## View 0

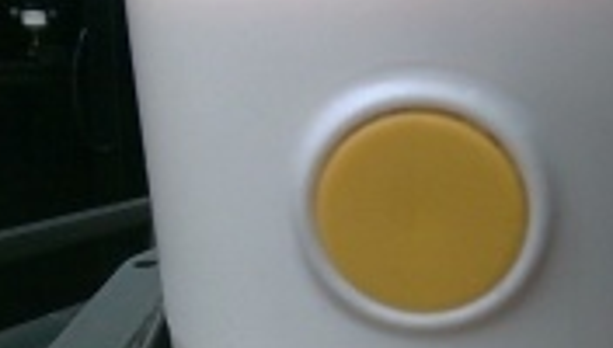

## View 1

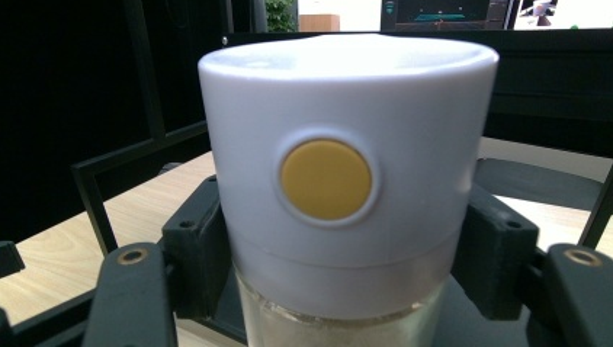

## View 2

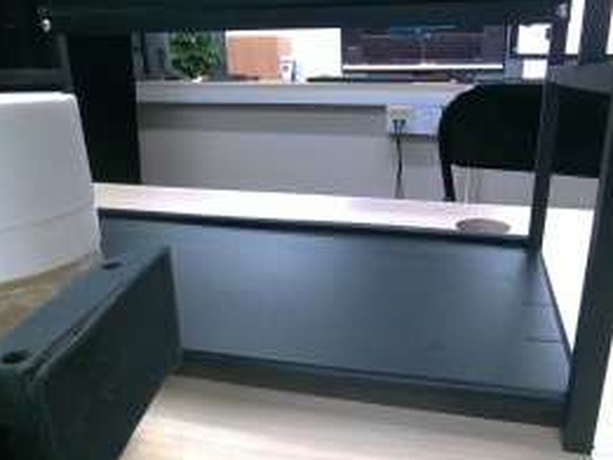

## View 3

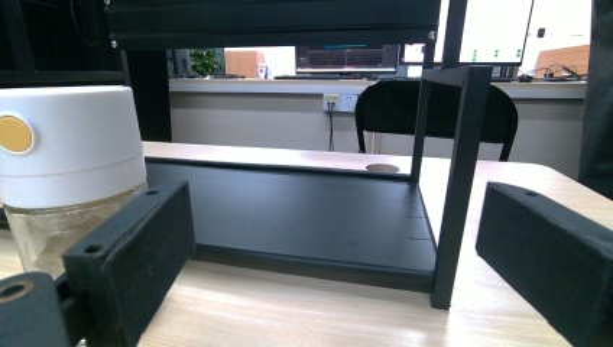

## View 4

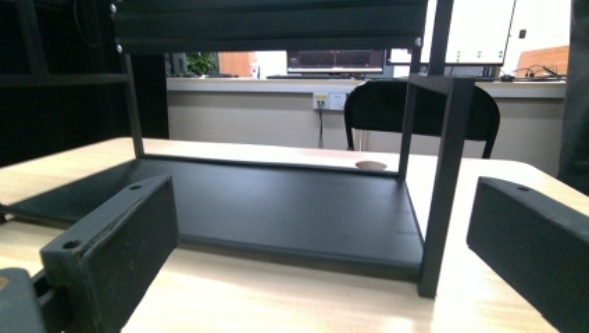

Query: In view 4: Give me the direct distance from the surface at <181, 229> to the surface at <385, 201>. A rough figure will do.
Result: Close to 186 mm.
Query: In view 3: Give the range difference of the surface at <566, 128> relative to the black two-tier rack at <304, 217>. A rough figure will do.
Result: The surface at <566, 128> is 1202 mm farther back.
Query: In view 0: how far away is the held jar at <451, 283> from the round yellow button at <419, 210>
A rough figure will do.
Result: Close to 6 mm.
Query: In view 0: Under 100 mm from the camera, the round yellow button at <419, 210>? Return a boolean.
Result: true
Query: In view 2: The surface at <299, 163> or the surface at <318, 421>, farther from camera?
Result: The more distant is the surface at <299, 163>.
